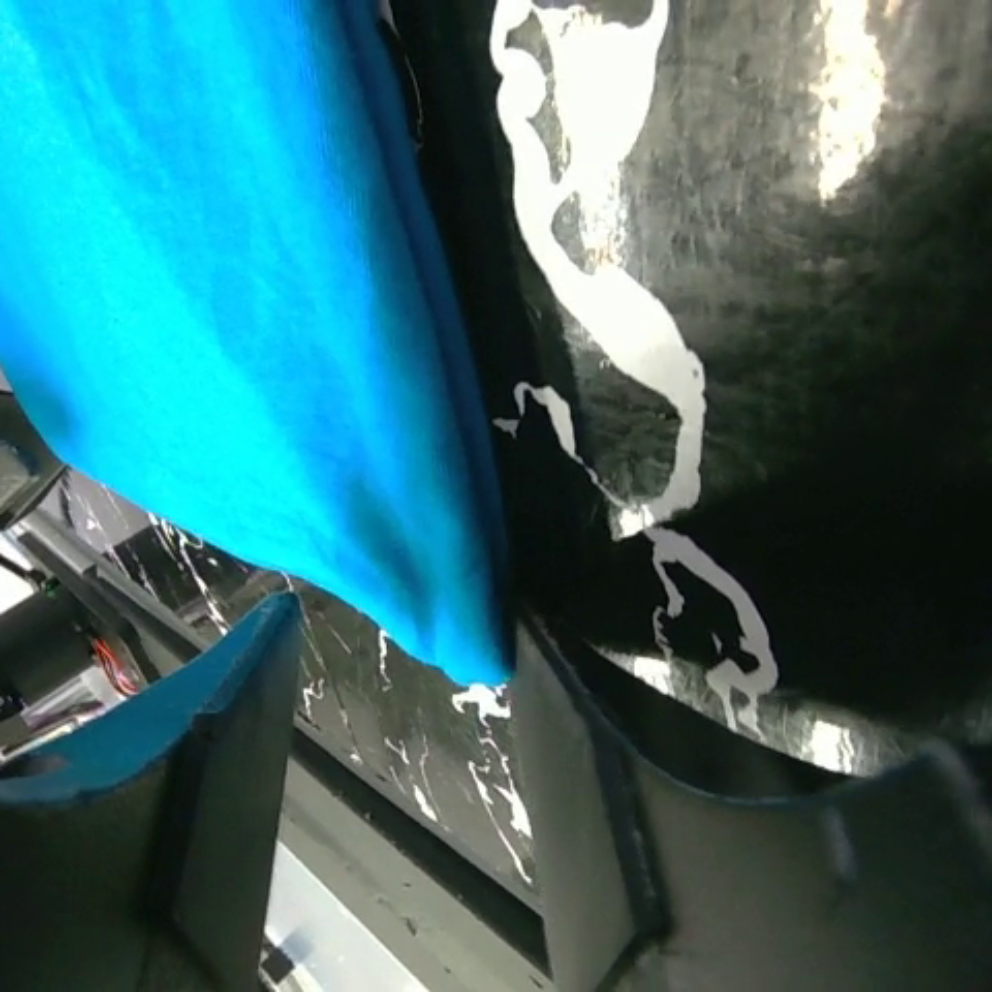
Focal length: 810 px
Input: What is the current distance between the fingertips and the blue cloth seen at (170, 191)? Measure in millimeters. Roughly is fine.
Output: 83
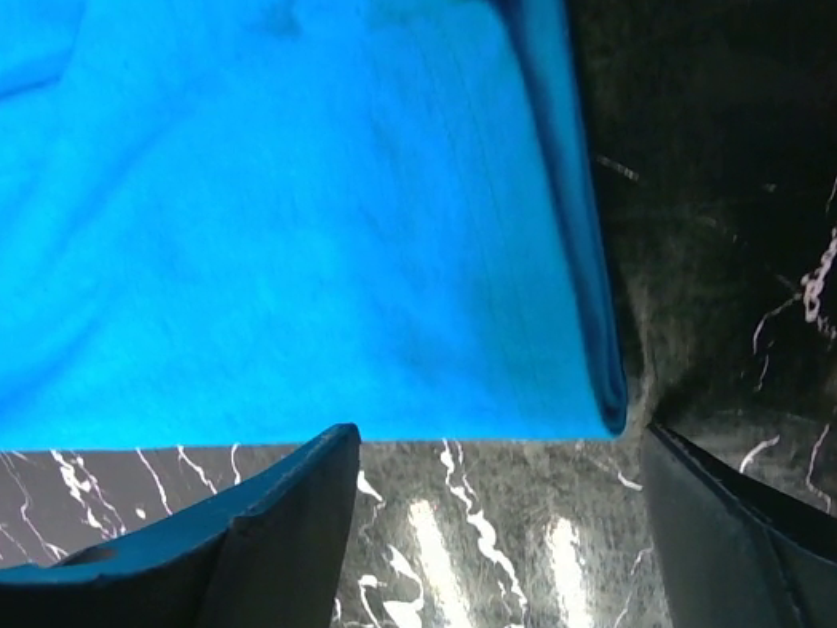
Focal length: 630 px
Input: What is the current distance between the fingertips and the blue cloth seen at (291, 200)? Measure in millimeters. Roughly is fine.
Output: 77
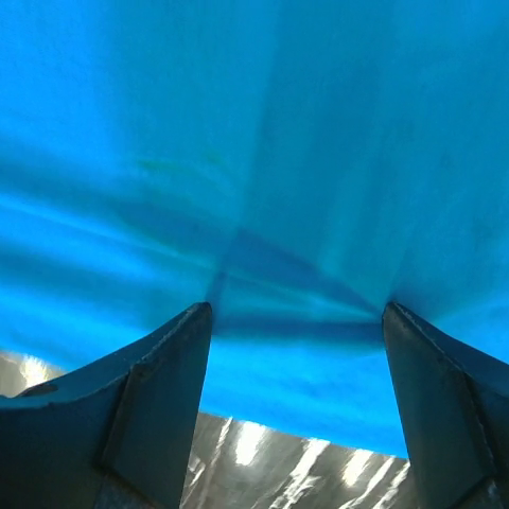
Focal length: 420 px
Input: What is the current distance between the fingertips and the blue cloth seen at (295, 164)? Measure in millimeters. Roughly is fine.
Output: 54
